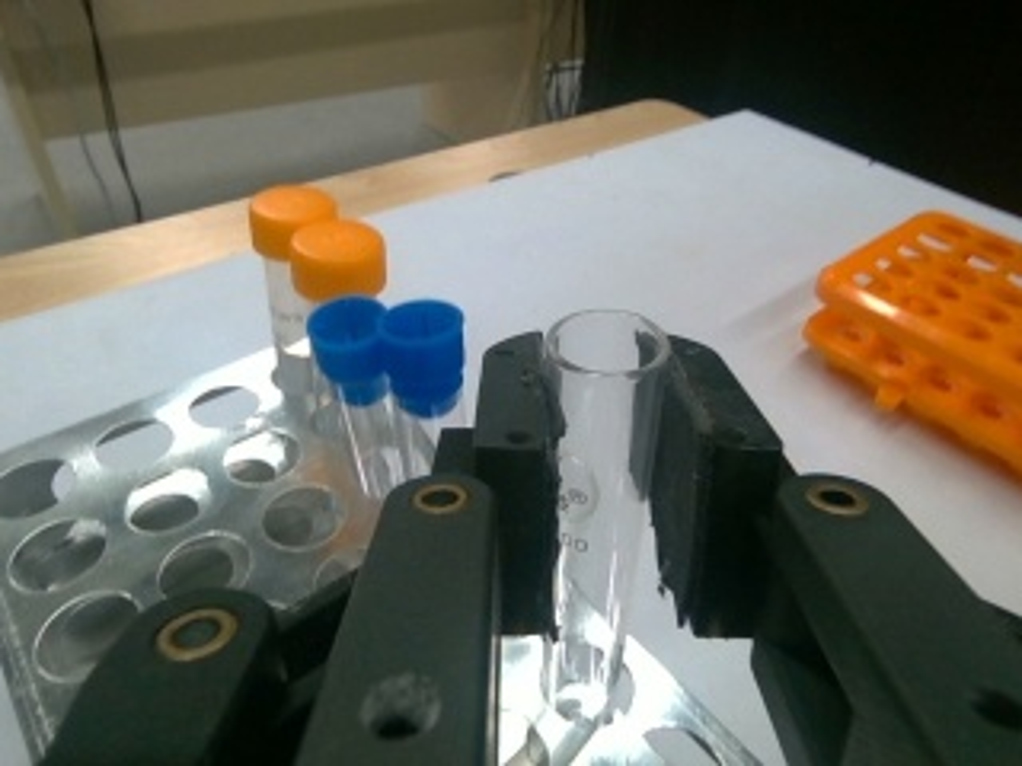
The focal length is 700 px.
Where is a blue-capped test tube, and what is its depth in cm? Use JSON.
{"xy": [343, 323], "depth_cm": 13.7}
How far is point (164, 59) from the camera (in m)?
1.327
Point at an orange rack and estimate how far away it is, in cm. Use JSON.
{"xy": [994, 339], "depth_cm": 28.6}
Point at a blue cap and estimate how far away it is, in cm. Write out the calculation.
Position in the image: (423, 327)
Opposite edges: (419, 301), (429, 415)
Size in pixels = sqrt((429 - 419)^2 + (415 - 301)^2) = 114 px
Real size: about 2.2 cm
Distance from the camera = focal length * real size / size in pixels = 700 * 2.2 / 114 = 13.5 cm
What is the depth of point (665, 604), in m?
0.235
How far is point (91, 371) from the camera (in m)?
0.300
